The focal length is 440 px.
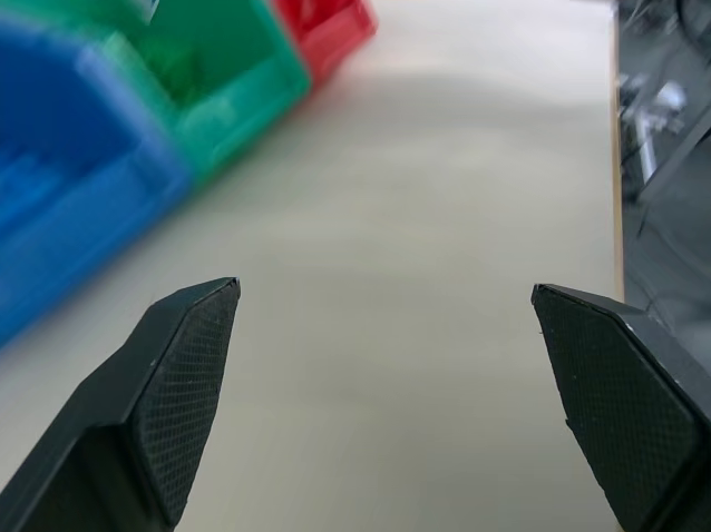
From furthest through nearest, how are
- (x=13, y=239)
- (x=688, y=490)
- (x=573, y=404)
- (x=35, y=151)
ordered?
(x=35, y=151)
(x=13, y=239)
(x=573, y=404)
(x=688, y=490)

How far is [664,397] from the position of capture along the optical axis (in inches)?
2.37

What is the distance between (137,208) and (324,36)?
0.208 metres

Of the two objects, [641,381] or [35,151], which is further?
[35,151]

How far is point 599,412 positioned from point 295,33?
28.2 centimetres

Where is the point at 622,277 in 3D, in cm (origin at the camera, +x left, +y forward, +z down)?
(-13.7, 22.4, 0.6)

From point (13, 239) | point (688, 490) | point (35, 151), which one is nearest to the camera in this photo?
point (688, 490)

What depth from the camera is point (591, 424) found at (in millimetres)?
77

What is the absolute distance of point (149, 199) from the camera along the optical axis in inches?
7.00

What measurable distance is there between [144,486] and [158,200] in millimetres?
144

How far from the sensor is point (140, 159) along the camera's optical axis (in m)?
0.179

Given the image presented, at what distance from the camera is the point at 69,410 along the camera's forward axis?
0.187 ft

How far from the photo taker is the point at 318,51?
0.297 m

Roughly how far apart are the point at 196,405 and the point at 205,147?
0.160 metres

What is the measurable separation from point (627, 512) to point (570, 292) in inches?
1.59

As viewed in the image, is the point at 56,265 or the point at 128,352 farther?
the point at 56,265

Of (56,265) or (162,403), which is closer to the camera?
(162,403)

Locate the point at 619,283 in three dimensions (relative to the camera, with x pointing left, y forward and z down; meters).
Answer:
(-0.133, 0.219, 0.009)

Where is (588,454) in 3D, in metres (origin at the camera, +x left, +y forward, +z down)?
(-0.042, 0.078, 0.034)

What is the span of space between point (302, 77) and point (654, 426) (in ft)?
0.877

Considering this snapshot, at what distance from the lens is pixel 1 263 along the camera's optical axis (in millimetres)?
138

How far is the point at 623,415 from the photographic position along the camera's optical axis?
6.9 centimetres

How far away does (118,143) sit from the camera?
191 mm
